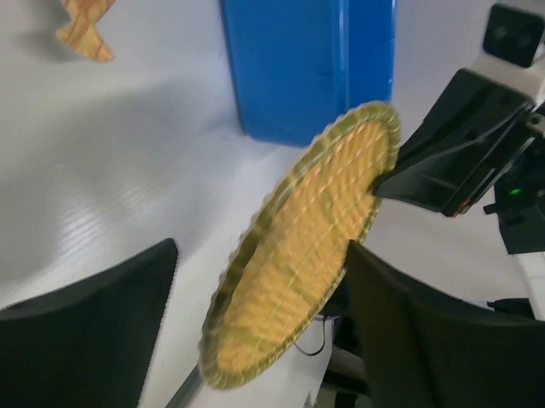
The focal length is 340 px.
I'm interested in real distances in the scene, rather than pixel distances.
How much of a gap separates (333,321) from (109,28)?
105.8 centimetres

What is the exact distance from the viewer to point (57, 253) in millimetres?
233

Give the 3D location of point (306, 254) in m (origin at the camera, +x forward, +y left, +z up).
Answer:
(0.198, -0.020, -0.028)

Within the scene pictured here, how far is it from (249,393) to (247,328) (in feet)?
1.46

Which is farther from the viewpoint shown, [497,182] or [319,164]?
[497,182]

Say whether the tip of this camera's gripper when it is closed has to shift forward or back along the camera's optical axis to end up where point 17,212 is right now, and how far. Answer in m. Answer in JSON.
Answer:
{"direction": "forward", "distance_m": 0.058}

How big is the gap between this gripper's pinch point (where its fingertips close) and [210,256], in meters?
0.28

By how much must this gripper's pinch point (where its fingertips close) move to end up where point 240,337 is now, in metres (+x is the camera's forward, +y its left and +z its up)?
(0.026, 0.011, -0.052)

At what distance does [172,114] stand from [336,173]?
205 mm

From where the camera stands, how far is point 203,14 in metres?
0.35

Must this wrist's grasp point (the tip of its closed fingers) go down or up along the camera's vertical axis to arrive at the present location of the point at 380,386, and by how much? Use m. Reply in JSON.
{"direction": "down", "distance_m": 0.035}

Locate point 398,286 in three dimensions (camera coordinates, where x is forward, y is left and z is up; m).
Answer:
(0.091, -0.035, -0.022)

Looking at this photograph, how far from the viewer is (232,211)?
44.5cm

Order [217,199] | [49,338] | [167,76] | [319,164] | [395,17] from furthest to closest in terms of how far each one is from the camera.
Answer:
[395,17] > [217,199] > [167,76] > [319,164] > [49,338]

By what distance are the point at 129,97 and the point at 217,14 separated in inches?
6.48

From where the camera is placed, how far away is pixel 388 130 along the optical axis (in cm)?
20.0

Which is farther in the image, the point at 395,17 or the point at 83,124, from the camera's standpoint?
the point at 395,17

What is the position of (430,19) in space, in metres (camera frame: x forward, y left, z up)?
(0.583, -0.278, 0.332)

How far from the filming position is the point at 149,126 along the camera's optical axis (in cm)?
29.8

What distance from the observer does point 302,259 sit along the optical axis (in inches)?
7.75

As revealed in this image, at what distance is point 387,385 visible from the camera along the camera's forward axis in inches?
3.52

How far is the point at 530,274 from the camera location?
37.8cm

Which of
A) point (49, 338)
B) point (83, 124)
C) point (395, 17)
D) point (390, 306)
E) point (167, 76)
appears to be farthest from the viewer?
point (395, 17)

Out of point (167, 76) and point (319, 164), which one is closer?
point (319, 164)

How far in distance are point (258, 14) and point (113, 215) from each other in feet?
0.81

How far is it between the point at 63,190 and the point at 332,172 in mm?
187

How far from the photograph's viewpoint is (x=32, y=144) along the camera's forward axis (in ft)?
0.69
